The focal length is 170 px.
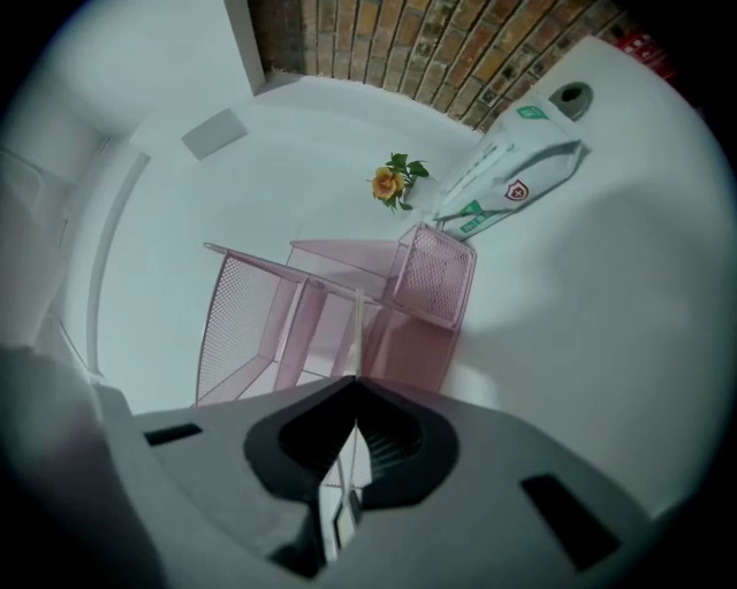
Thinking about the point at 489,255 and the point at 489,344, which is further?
the point at 489,255

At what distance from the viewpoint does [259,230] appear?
463mm

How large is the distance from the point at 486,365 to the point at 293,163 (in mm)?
704

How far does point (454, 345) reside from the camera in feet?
0.565

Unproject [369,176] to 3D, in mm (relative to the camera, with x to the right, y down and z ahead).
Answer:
(20, -389, 511)

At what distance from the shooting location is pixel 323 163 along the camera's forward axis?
1.622 feet

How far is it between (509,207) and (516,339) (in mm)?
115

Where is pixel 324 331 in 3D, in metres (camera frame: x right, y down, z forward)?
(-0.108, 0.106, 0.471)

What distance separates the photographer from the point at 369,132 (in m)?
0.396

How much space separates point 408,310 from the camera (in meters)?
0.159

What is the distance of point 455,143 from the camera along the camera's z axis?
0.401 m

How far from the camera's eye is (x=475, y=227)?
0.169m

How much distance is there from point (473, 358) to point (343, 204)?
520 mm

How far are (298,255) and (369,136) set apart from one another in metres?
0.410

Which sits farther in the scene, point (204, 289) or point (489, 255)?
point (204, 289)

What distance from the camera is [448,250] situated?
6.71 inches

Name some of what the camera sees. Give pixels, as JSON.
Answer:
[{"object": "notebook", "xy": [358, 327]}, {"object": "organizer", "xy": [334, 310]}]
